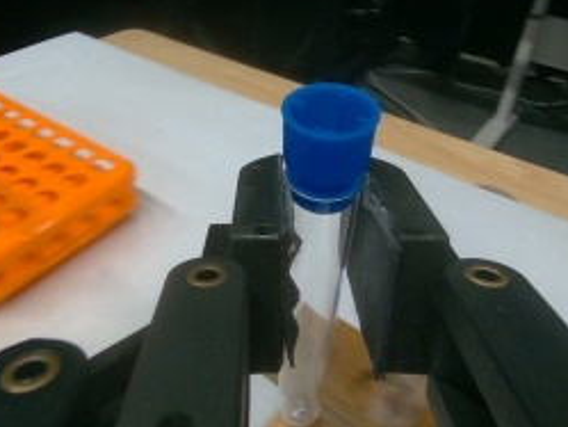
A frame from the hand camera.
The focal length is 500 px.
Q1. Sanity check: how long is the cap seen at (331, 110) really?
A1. 2.0 cm.

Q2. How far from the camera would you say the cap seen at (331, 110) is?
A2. 7.9 cm.

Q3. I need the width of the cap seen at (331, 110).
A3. 1.3 cm.

